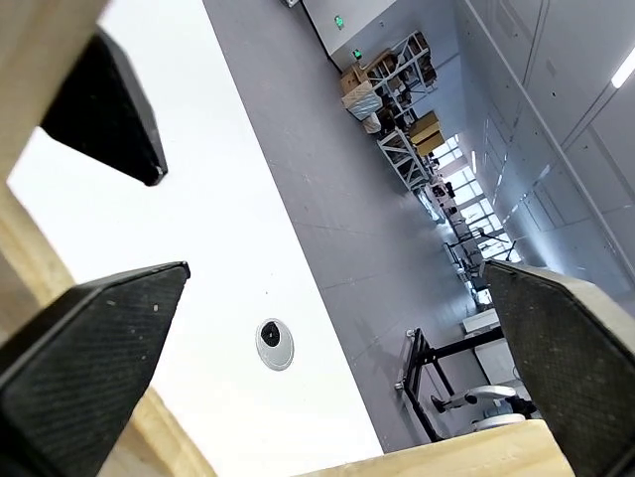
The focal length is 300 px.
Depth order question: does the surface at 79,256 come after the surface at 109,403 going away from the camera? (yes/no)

yes

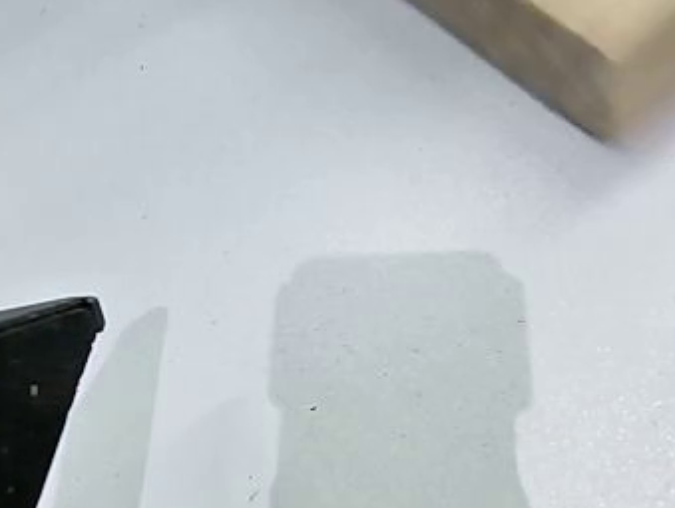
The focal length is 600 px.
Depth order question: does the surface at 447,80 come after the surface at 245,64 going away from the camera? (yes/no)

no

